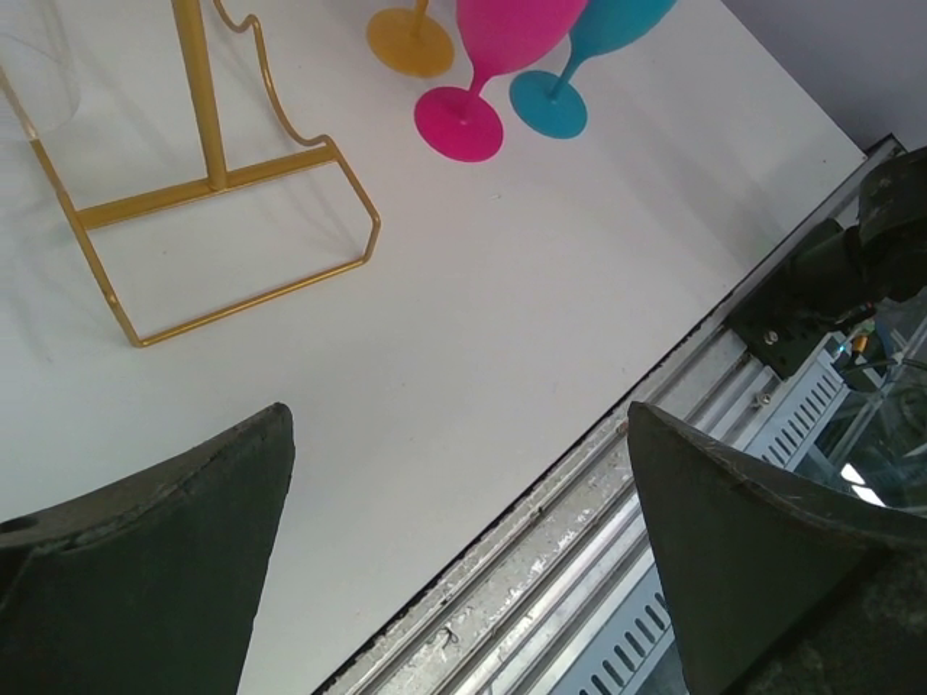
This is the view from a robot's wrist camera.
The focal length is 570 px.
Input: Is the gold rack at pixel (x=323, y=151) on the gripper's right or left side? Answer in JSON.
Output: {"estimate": "left"}
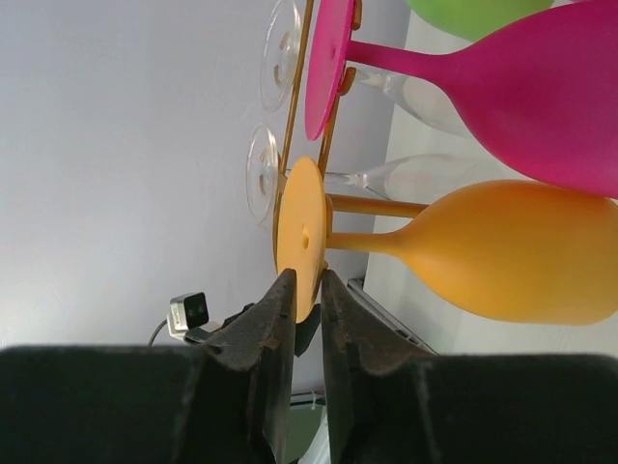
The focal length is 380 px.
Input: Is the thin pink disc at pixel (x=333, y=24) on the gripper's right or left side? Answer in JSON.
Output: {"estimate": "right"}
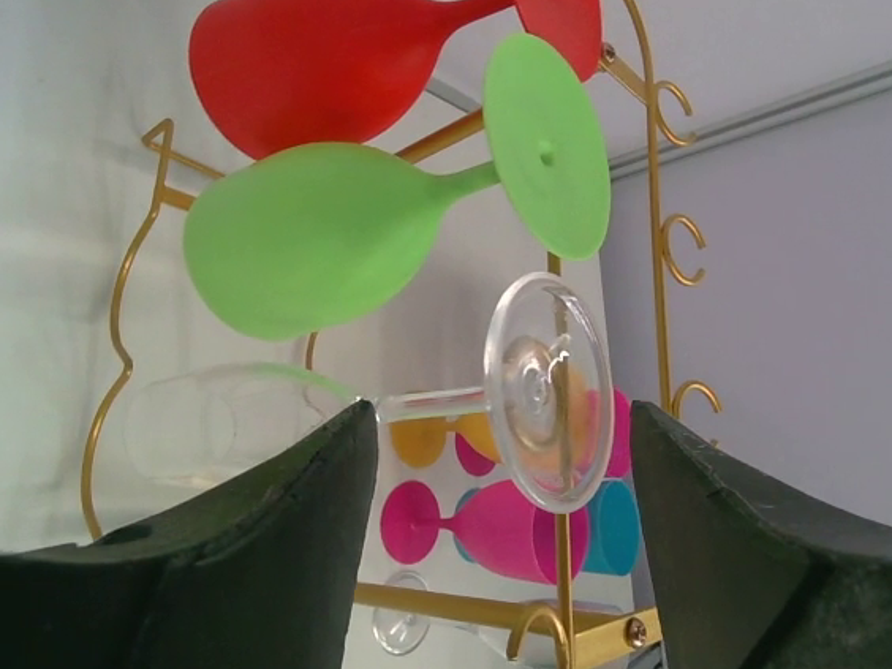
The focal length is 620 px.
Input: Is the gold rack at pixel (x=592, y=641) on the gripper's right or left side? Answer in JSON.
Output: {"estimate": "right"}
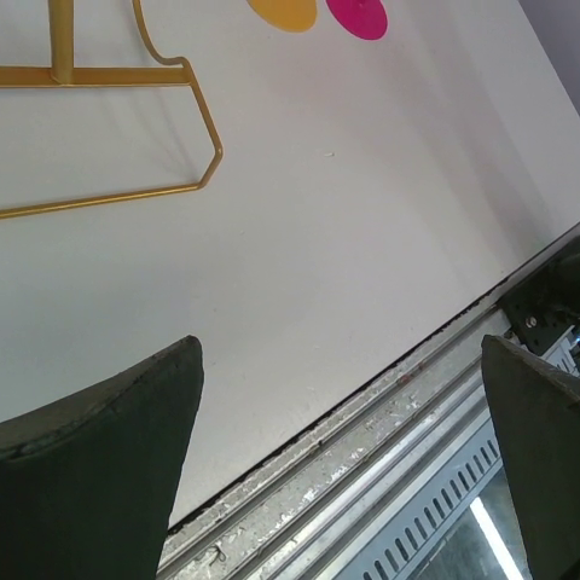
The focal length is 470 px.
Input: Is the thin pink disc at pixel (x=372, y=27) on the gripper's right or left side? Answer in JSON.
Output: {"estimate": "right"}
